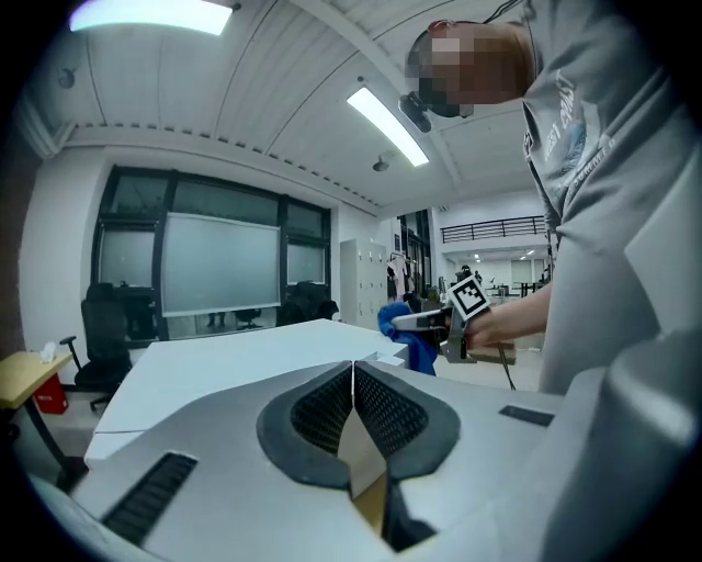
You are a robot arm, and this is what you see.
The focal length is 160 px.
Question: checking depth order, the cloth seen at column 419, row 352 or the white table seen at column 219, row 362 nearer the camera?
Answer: the white table

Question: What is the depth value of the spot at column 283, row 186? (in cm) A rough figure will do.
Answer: 225cm

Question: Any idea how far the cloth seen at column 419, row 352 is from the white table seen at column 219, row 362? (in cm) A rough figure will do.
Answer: 33cm

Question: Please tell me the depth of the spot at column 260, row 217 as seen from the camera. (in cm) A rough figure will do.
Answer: 233cm

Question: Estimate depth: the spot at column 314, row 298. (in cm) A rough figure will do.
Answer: 127cm

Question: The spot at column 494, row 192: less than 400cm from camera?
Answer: yes

